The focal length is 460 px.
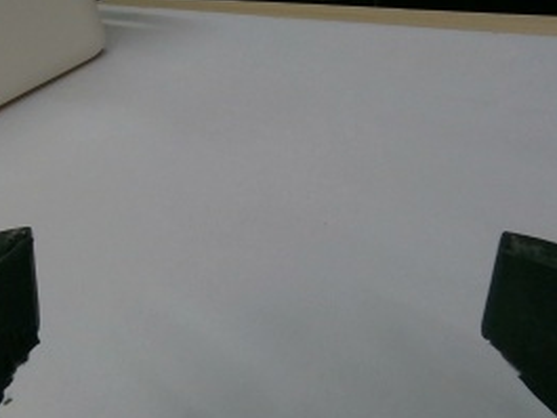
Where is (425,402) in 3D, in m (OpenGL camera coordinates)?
(0.047, -0.063, -0.156)

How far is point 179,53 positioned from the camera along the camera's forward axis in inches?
17.02

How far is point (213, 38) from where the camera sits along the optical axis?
0.450m

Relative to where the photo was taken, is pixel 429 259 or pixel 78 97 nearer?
pixel 429 259

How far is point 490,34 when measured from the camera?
14.89 inches

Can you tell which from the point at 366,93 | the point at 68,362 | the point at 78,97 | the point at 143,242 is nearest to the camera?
the point at 68,362

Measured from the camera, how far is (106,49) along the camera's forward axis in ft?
1.560

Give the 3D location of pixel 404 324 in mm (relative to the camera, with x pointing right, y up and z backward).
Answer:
(46, -43, -179)

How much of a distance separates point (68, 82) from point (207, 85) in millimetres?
151

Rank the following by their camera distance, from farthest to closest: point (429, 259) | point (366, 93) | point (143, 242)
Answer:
point (366, 93)
point (143, 242)
point (429, 259)

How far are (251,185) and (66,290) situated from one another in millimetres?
112

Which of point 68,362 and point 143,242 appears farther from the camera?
point 143,242

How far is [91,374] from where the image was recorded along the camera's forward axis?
0.173 metres

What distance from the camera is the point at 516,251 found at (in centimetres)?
8.8

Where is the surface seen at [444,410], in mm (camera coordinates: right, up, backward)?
(52, -64, -153)

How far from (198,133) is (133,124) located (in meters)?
0.058

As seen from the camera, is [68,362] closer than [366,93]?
Yes

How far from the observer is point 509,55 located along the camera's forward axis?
1.132 ft

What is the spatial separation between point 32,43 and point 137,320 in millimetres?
312

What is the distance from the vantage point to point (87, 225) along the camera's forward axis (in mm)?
243

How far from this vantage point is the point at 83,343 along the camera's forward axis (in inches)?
7.25

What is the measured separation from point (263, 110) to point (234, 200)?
3.93 inches

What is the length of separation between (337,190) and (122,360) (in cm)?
13.6
